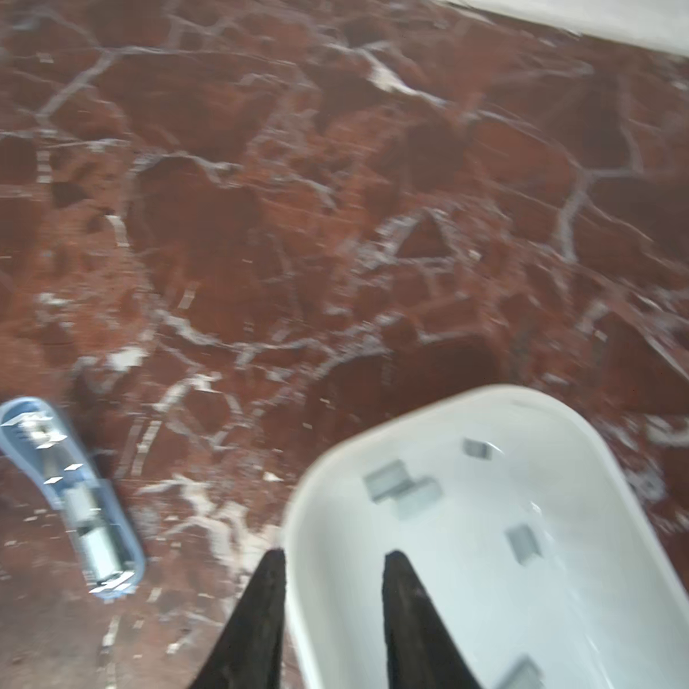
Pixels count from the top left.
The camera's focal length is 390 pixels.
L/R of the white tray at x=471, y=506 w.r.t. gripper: right
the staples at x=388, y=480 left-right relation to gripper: right
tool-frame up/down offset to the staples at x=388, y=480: down 0.087 m
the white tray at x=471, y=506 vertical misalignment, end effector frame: down 0.099 m
